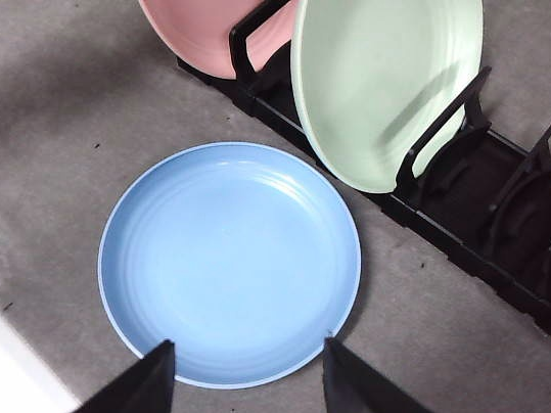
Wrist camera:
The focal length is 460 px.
Which vertical adjustment, up or down in the camera picture, aims the jaws straight at the pink plate @ x=202, y=31?
1) down 2) up
-> 2
remaining gripper advance to the rack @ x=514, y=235?
1) 124 mm 2) 234 mm 3) 66 mm
-> 2
Estimate how much forward motion is left before the fingertips draw level with the pink plate @ x=202, y=31.
1) 878 mm 2) 546 mm 3) 340 mm 4) 1410 mm
-> 3
Left/right offset of the rack with respect to the end effector?
1) left 209 mm 2) right 209 mm
-> 2
Estimate how much forward motion is left before the fingertips draw level with the blue plate @ x=229, y=266.
1) 234 mm 2) 111 mm
-> 1
Sideways distance, fingertips to the blue plate @ x=229, y=266 in millimeters?
-> left 14 mm
Align with the pink plate @ x=202, y=31: left or right?
1) left 2) right
-> 1
